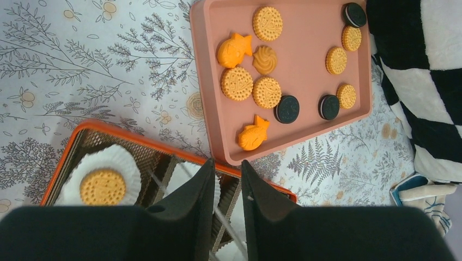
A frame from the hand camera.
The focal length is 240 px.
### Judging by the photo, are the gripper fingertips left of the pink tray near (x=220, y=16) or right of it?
right

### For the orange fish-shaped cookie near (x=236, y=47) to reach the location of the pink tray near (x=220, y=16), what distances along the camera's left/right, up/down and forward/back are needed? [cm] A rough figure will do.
2 to the left; 4 up; 0 back

